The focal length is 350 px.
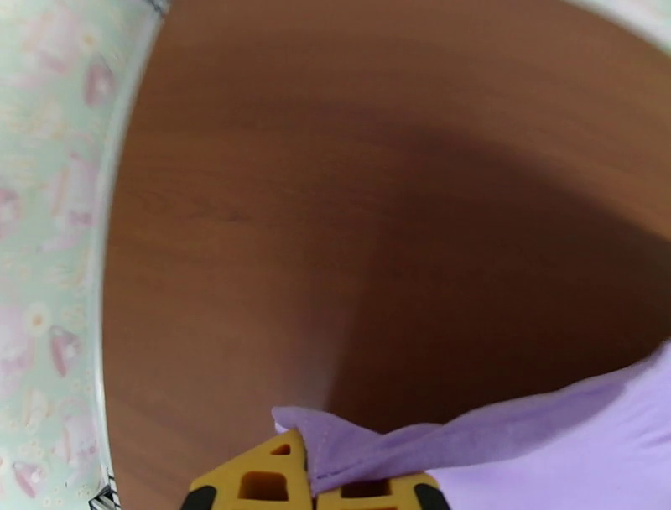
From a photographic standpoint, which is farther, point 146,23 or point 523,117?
point 146,23

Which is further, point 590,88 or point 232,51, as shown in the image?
point 232,51

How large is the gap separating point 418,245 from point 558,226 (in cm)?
10.8

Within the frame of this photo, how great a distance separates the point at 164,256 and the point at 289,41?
0.21m

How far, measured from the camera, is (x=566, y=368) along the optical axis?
0.671 ft

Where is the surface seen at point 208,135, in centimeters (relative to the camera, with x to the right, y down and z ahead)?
(-9.3, -10.8, 27.1)

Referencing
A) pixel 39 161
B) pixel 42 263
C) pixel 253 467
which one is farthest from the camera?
pixel 42 263

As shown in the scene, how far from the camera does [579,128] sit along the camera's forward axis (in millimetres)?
197

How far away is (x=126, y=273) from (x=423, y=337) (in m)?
0.26

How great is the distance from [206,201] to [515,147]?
24.0 centimetres

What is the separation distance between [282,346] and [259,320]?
0.085ft

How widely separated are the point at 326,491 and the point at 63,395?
43.1 cm

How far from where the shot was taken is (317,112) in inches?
9.75

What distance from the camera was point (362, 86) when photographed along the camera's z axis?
0.24 m

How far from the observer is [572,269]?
0.669 ft

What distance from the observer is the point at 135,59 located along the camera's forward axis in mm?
338

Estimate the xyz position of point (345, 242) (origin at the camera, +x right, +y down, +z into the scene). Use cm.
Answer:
(1.8, -1.5, 24.4)

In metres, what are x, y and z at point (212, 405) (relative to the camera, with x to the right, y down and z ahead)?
(-0.092, 0.120, 0.274)

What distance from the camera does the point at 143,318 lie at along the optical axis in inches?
11.43

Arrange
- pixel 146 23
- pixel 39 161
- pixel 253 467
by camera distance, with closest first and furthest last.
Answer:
1. pixel 253 467
2. pixel 39 161
3. pixel 146 23

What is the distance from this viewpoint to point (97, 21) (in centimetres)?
25.9

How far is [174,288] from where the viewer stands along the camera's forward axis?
280 millimetres

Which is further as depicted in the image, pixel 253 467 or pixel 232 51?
pixel 232 51
